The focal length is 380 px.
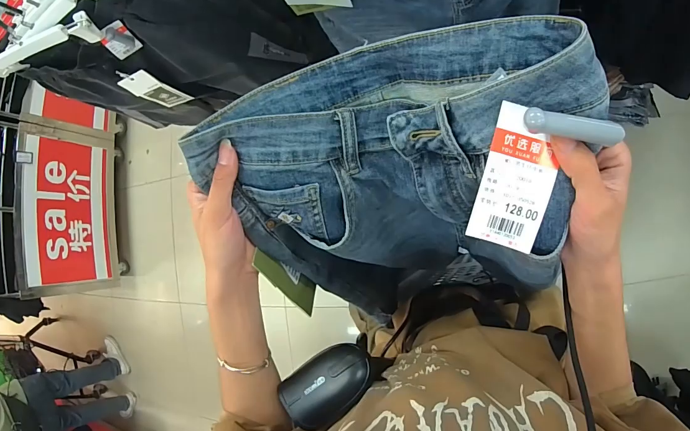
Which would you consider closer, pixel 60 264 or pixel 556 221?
pixel 556 221

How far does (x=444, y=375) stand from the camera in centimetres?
29.8

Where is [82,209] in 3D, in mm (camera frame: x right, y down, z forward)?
(-1187, -22, 1429)

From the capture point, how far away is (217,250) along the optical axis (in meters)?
0.290

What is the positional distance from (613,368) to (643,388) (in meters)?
0.799

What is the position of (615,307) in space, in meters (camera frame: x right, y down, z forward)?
(0.206, 0.072, 0.234)

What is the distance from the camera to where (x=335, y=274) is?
43.5 cm

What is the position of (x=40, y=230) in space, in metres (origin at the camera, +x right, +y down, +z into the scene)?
(-1.244, 0.063, 1.190)

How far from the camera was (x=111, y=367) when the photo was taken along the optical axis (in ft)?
5.260

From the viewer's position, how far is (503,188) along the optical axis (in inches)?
8.56

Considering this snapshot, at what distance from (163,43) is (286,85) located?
14.21 inches

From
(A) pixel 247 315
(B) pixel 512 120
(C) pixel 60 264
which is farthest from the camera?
(C) pixel 60 264

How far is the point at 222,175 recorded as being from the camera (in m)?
0.284

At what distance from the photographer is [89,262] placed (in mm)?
1419

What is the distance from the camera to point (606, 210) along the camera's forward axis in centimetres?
18.9

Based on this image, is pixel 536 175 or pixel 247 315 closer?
pixel 536 175

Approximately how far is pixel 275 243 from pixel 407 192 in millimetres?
124

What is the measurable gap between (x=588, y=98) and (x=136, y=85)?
64.9 cm

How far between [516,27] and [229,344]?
340 mm

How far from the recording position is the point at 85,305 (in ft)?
6.525

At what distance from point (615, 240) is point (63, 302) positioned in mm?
2834

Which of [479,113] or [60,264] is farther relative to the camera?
[60,264]

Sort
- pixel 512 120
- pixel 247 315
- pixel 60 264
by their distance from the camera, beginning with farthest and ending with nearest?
pixel 60 264 → pixel 247 315 → pixel 512 120
